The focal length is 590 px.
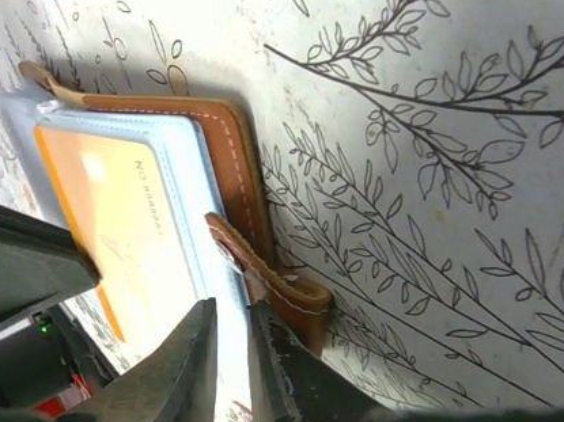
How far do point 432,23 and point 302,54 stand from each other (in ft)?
0.094

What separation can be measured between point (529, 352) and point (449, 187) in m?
0.028

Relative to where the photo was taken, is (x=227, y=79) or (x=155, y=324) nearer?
(x=227, y=79)

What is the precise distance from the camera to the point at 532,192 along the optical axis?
0.260 feet

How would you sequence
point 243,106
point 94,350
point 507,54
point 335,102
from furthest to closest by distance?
point 94,350, point 243,106, point 335,102, point 507,54

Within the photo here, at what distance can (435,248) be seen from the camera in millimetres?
98

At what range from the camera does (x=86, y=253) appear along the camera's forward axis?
193 mm

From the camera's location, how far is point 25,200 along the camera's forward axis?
40.1 centimetres

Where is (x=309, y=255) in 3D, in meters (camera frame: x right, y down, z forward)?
(0.006, 0.010, 0.129)

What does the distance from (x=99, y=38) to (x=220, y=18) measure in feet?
0.228

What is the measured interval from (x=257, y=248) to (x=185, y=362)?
47mm

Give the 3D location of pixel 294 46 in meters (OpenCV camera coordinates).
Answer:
(0.002, -0.029, 0.105)

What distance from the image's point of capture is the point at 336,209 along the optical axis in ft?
0.376

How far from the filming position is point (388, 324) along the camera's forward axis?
116mm

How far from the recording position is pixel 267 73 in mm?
115

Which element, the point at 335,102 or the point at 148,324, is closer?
the point at 335,102

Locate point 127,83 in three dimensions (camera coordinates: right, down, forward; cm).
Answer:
(-4.6, -3.7, 17.1)

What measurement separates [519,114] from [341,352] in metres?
0.074

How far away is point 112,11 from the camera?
159 mm

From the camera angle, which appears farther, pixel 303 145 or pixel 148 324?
pixel 148 324

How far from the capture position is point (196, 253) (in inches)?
5.94

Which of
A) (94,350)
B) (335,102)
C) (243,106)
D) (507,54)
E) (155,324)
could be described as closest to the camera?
(507,54)

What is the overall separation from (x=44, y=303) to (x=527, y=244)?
16.2 centimetres
